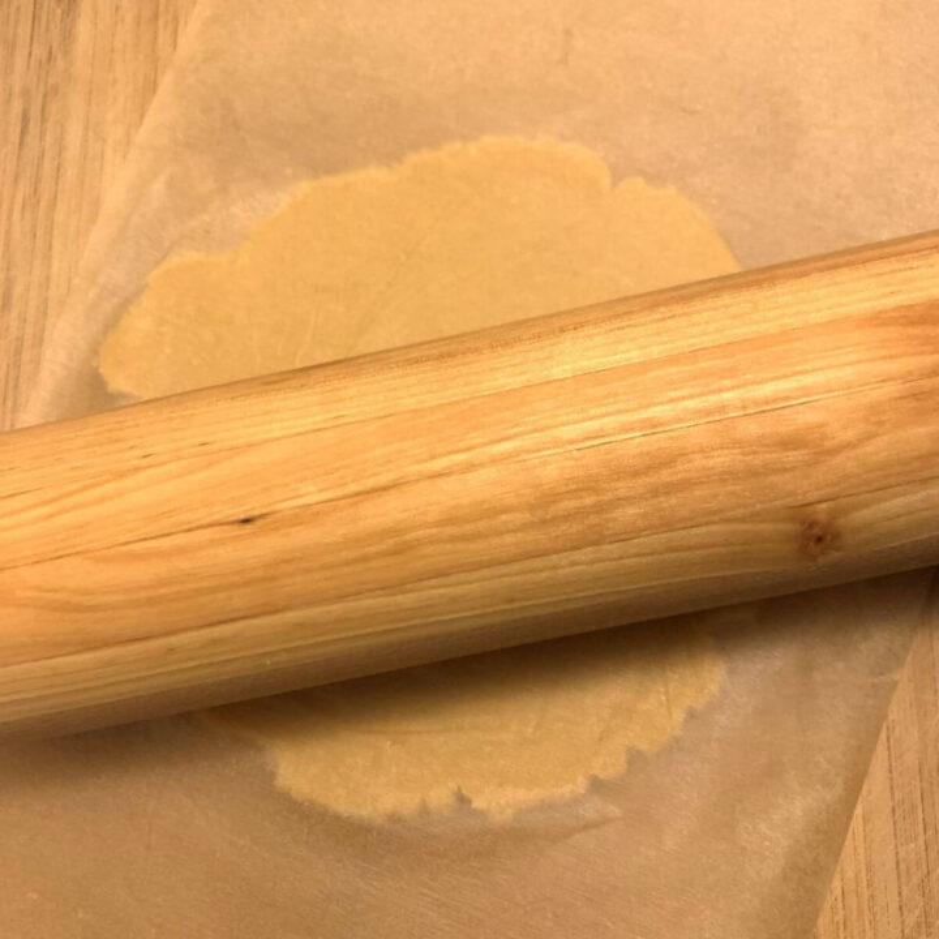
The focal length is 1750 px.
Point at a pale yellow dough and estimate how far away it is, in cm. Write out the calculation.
Location: (407, 295)
Opposite edges: (402, 164), (496, 817)
Span in the image = √((496 − 402)² + (817 − 164)²) = 660 px
Real span ≈ 14.0 cm
Distance from the camera = focal length × real span ÷ span in the image = 1750 × 14.0 ÷ 660 = 37.1 cm
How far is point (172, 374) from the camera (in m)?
0.370
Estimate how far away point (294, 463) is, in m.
0.310
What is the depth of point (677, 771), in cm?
35.4
